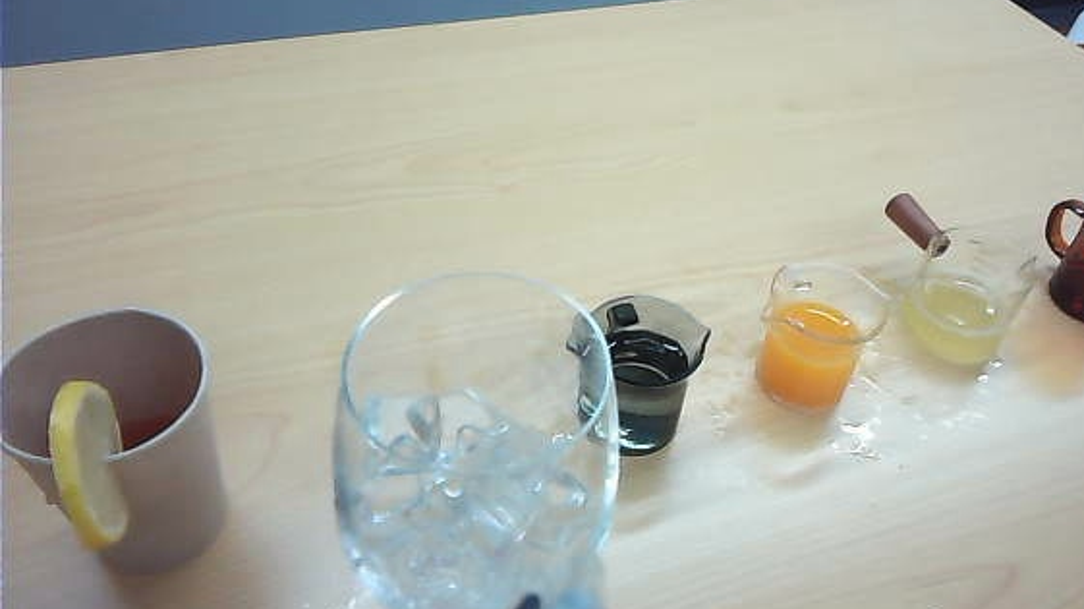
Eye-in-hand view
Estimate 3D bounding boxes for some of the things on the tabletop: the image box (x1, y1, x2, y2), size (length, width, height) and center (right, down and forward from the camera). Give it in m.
- orange juice glass beaker: [756, 263, 889, 410], [0.125, 0.068, 0.048], [0.163, 0.002, 0.487] m

